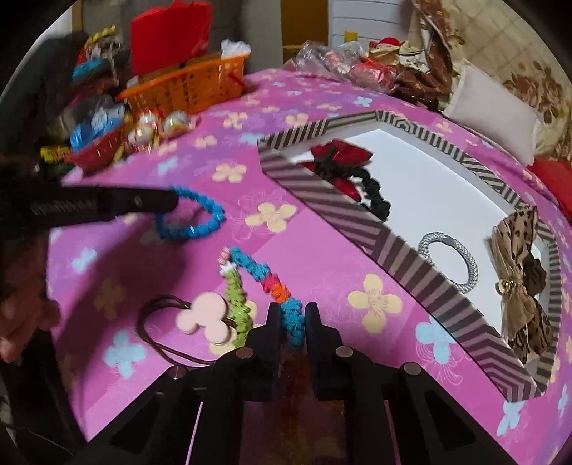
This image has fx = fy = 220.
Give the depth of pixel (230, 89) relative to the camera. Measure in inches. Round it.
16 inches.
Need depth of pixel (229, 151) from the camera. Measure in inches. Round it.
10 inches.
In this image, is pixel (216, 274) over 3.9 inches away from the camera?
Yes.
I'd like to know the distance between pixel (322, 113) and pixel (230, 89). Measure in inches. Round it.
10 inches.
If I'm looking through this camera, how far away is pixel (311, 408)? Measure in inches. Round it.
4 inches.
